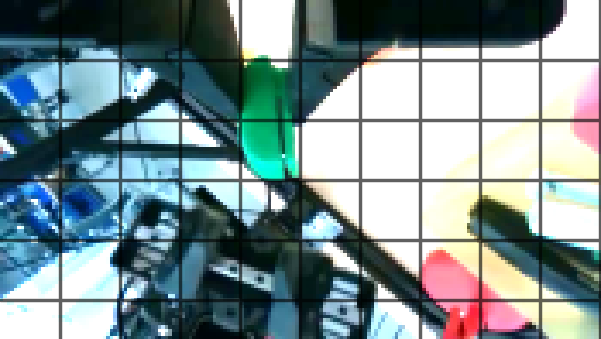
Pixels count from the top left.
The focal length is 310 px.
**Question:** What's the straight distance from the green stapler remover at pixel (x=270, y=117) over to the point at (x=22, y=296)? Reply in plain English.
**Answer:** About 5819 mm apart.

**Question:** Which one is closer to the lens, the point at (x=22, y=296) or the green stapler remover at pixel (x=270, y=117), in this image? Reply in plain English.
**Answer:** The green stapler remover at pixel (x=270, y=117), by the look of it.

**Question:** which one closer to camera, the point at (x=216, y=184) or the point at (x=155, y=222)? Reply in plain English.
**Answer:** The point at (x=155, y=222) is the nearer one.

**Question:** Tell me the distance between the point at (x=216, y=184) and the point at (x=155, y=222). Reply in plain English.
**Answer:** I'd say 2789 mm.

